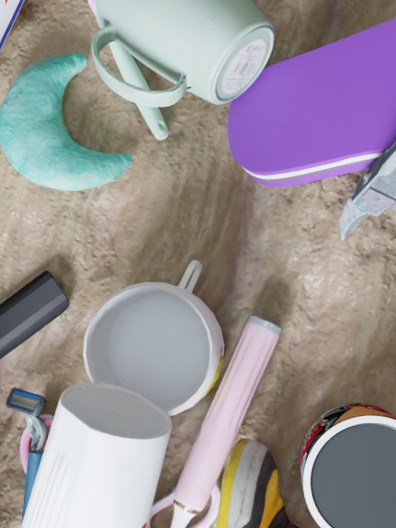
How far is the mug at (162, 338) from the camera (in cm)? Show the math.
Edge pixels: (191, 261), (190, 408)
Actual span ≈ 10.3 cm
Span in pixels = √((191 - 190)² + (408 - 261)²) = 147 px
Focal length ≈ 840 px
Distance from the camera = focal length · actual span / span in pixels = 840 · 10.3 / 147 = 58.9 cm
